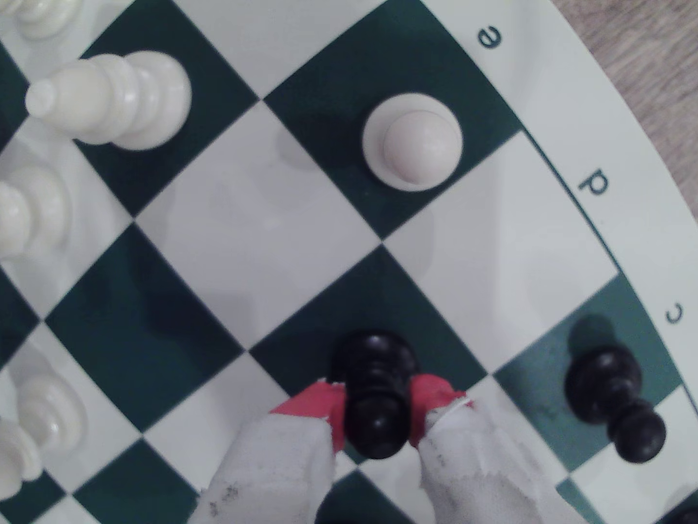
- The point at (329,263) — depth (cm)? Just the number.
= 12.2
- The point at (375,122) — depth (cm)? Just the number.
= 10.7
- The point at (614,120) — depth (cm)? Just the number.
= 11.2
